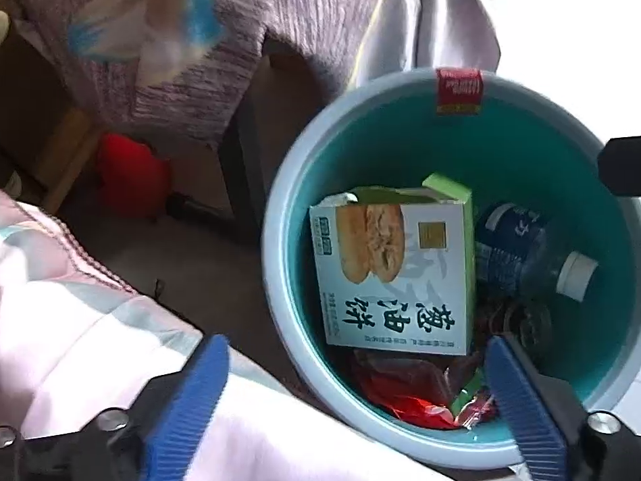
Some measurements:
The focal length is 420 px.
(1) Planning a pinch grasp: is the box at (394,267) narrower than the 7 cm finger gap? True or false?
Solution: False.
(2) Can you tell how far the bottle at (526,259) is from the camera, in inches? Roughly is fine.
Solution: 10 in.
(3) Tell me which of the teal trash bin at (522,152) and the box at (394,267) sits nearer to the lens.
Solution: The box.
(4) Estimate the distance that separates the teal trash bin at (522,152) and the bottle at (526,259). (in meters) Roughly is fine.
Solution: 0.08 m.
